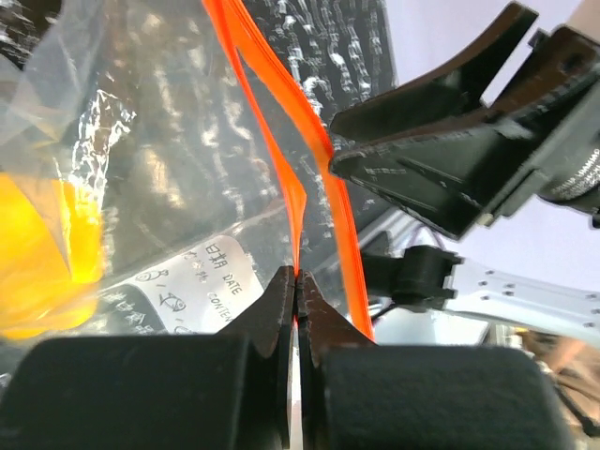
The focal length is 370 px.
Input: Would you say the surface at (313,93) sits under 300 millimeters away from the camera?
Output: no
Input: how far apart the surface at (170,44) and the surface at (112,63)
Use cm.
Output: about 6.0 centimeters
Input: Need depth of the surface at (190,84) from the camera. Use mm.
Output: about 354 millimeters
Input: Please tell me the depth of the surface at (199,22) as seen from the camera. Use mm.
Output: about 351 millimeters
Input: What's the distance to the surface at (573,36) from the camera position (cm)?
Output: about 15.5 centimeters
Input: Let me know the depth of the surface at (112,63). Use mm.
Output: about 298 millimeters
